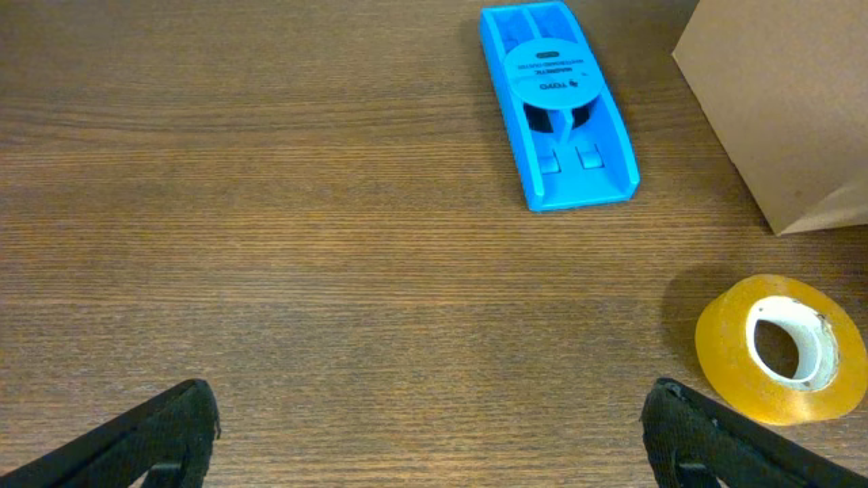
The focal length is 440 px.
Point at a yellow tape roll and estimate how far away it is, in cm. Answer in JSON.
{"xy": [781, 400], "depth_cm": 15.9}
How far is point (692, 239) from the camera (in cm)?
21.2
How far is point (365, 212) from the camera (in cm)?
22.7
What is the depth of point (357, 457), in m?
0.17
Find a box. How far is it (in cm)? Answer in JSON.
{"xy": [769, 54], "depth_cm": 19.6}
